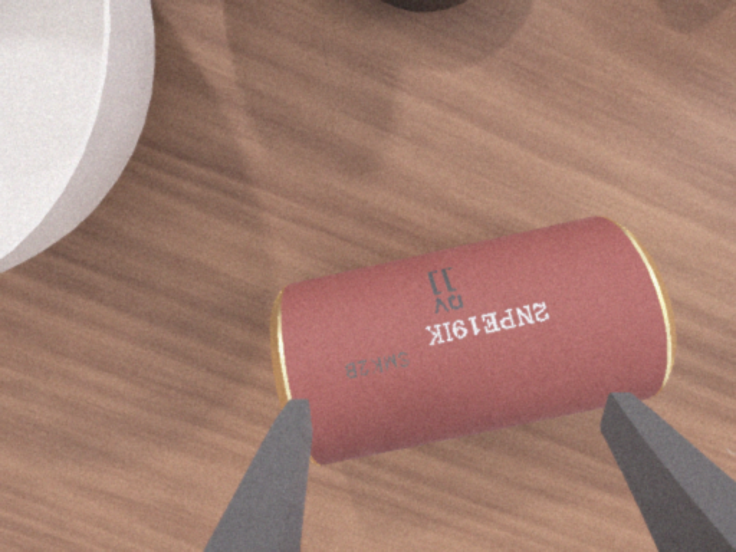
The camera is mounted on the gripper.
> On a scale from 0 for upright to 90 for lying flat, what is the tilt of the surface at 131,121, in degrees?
9
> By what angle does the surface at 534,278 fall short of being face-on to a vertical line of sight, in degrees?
44
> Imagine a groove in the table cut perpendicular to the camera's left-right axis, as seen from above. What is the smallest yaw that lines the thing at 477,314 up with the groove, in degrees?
77
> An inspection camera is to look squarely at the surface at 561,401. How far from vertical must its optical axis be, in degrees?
31
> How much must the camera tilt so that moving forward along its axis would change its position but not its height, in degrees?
78
